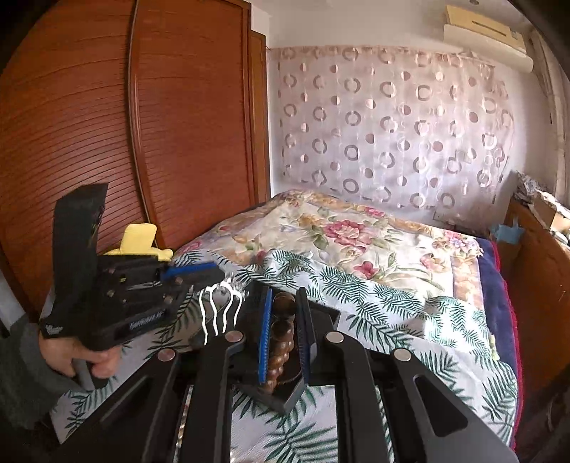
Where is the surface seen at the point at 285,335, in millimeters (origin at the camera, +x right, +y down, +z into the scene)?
(1, 53, 115)

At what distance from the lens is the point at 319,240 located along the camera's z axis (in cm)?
101.7

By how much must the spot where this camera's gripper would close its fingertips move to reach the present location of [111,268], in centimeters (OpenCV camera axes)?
(-16.5, -1.0, 3.0)

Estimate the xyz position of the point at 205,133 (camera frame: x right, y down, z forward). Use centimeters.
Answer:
(-39.6, -53.8, 96.7)

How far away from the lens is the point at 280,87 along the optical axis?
184.0cm

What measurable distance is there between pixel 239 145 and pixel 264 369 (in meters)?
1.305

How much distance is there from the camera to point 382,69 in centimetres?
129.5

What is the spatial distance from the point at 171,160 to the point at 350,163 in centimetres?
156.2

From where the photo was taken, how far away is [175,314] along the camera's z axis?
0.146m

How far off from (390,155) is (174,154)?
166.8 cm

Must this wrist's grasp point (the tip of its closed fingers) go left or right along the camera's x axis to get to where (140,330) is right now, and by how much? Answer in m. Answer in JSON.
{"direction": "left", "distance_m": 0.102}

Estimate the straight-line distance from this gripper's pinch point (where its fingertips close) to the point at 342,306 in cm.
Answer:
57.4

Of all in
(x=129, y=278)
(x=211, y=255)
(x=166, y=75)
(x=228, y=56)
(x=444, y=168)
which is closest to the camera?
(x=129, y=278)

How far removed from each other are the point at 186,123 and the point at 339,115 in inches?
55.72

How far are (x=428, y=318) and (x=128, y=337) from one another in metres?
0.680

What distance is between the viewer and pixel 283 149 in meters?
2.175

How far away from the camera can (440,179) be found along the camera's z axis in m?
1.483

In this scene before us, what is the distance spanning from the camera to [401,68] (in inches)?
47.32

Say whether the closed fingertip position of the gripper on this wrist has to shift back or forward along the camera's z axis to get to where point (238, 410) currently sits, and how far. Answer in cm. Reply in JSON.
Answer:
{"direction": "forward", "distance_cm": 5.7}

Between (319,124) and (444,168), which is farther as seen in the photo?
(319,124)

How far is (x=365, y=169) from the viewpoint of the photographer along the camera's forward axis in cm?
183.6

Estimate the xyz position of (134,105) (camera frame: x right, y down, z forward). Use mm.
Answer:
(-589, -528, 590)

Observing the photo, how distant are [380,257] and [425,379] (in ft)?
3.029

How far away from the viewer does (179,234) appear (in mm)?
1001

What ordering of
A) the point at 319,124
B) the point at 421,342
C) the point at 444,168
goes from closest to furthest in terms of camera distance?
the point at 421,342, the point at 444,168, the point at 319,124

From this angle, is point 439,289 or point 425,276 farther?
point 425,276

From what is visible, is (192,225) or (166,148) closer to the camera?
(166,148)
